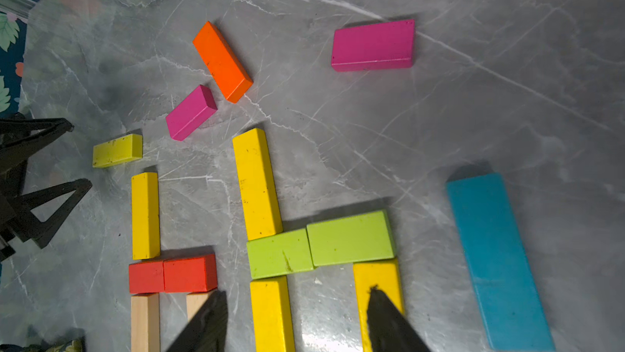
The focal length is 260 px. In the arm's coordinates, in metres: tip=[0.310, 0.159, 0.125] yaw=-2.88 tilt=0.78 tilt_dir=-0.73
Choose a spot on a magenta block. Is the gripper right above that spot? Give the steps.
Magenta block: pixel (376, 46)
Going straight down, the gripper lands at: (357, 257)
Gap right in the image ≈ 0.021 m
Gap up in the image ≈ 0.143 m
Image right, in the arm's axes = (cos(yaw), sin(yaw)) = (cos(-2.88), sin(-2.88)) = (-0.966, -0.259)
Image up, in the arm's axes = (-sin(yaw), cos(yaw)) = (0.259, -0.966)
Move = gap right × image right + gap up × image up = 0.021 × (-0.966, -0.259) + 0.143 × (0.259, -0.966) = (0.017, -0.144) m
New position = tip + move = (0.310, 0.159) + (0.017, -0.144) = (0.327, 0.015) m
Distance to move = √(0.017² + (-0.144)²) = 0.145 m
Lined up (within 0.02 m)? 0.145 ≥ 0.02, so no
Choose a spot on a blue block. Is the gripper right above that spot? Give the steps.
Blue block: pixel (509, 303)
Going straight down, the gripper lands at: (357, 257)
Gap right in the image ≈ 0.084 m
Gap up in the image ≈ -0.016 m
Image right, in the arm's axes = (cos(yaw), sin(yaw)) = (cos(-2.88), sin(-2.88)) = (-0.966, -0.259)
Image up, in the arm's axes = (-sin(yaw), cos(yaw)) = (0.259, -0.966)
Move = gap right × image right + gap up × image up = 0.084 × (-0.966, -0.259) + (-0.016) × (0.259, -0.966) = (-0.085, -0.006) m
New position = tip + move = (0.310, 0.159) + (-0.085, -0.006) = (0.225, 0.153) m
Distance to move = √((-0.085)² + (-0.006)²) = 0.085 m
Lined up (within 0.02 m)? 0.085 ≥ 0.02, so no
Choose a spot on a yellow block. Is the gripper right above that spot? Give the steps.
Yellow block: pixel (268, 290)
Going straight down, the gripper lands at: (357, 257)
Gap right in the image ≈ -0.074 m
Gap up in the image ≈ -0.032 m
Image right, in the arm's axes = (cos(yaw), sin(yaw)) = (cos(-2.88), sin(-2.88)) = (-0.966, -0.259)
Image up, in the arm's axes = (-sin(yaw), cos(yaw)) = (0.259, -0.966)
Move = gap right × image right + gap up × image up = -0.074 × (-0.966, -0.259) + (-0.032) × (0.259, -0.966) = (0.063, 0.050) m
New position = tip + move = (0.310, 0.159) + (0.063, 0.050) = (0.373, 0.209) m
Distance to move = √(0.063² + 0.050²) = 0.080 m
Lined up (within 0.02 m)? 0.080 ≥ 0.02, so no
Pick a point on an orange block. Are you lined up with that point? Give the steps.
Orange block: pixel (232, 80)
Going straight down, the gripper lands at: (357, 257)
Gap right in the image ≈ -0.114 m
Gap up in the image ≈ 0.145 m
Image right, in the arm's axes = (cos(yaw), sin(yaw)) = (cos(-2.88), sin(-2.88)) = (-0.966, -0.259)
Image up, in the arm's axes = (-sin(yaw), cos(yaw)) = (0.259, -0.966)
Move = gap right × image right + gap up × image up = -0.114 × (-0.966, -0.259) + 0.145 × (0.259, -0.966) = (0.148, -0.111) m
New position = tip + move = (0.310, 0.159) + (0.148, -0.111) = (0.458, 0.048) m
Distance to move = √(0.148² + (-0.111)²) = 0.185 m
Lined up (within 0.02 m)? 0.185 ≥ 0.02, so no
